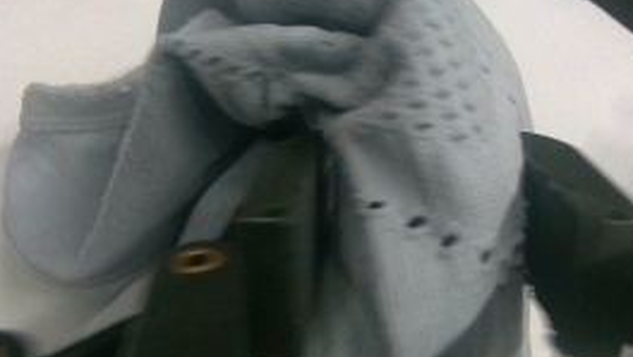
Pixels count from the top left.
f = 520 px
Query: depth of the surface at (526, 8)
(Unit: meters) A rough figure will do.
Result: 0.34
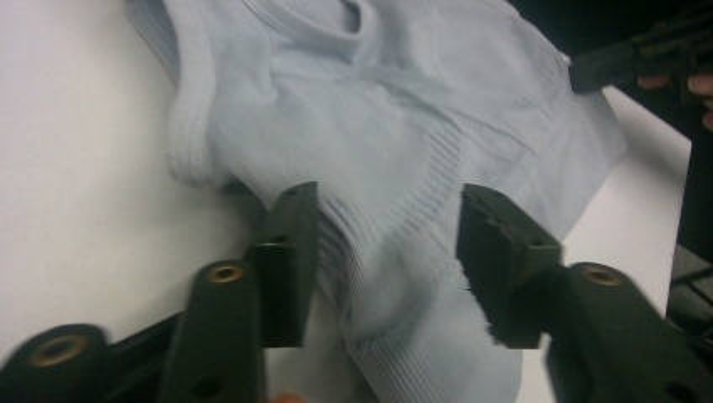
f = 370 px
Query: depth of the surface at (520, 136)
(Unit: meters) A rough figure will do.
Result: 0.23
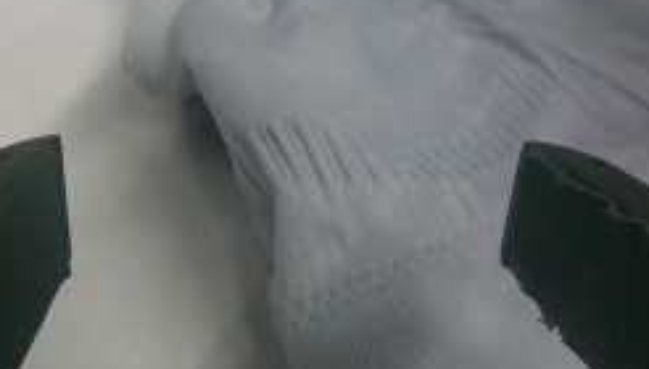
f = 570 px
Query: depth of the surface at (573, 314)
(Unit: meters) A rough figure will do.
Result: 0.09
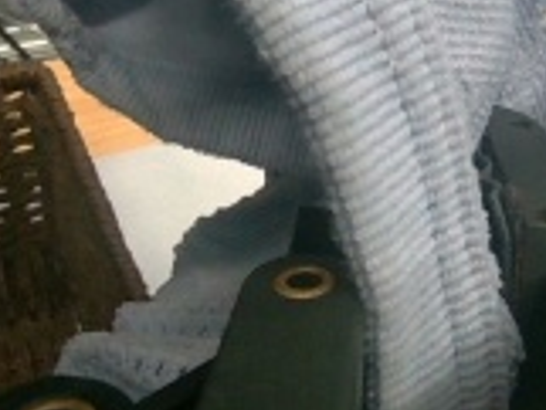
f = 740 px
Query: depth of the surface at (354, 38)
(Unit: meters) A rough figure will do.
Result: 0.07
